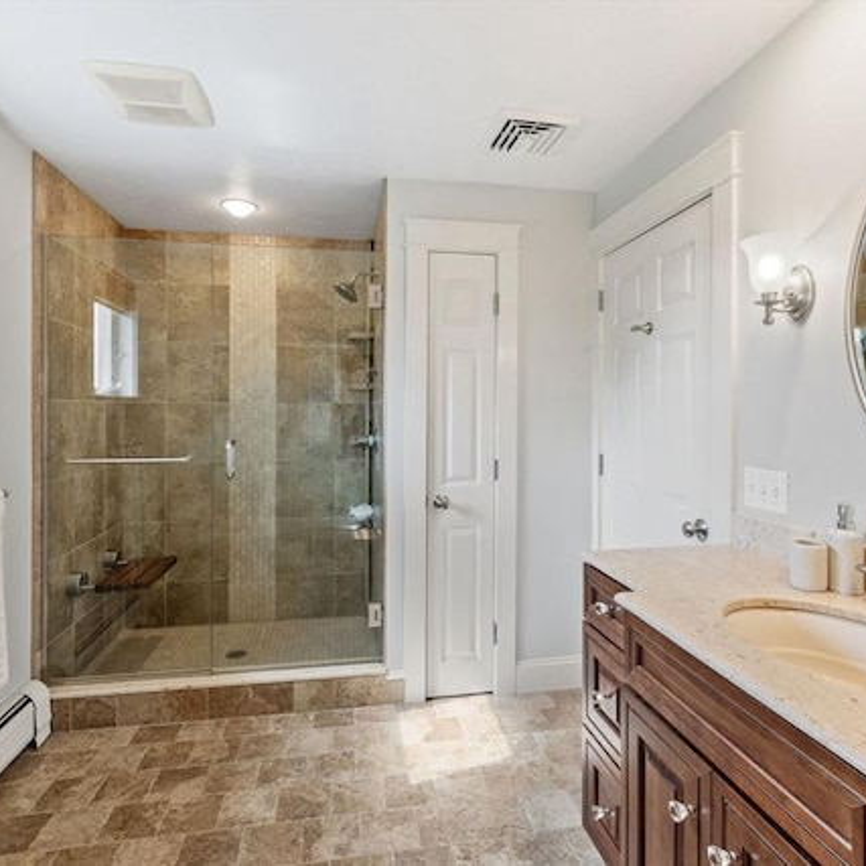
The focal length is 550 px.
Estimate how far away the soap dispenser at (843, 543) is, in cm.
128.9
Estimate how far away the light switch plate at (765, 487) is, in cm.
163.2
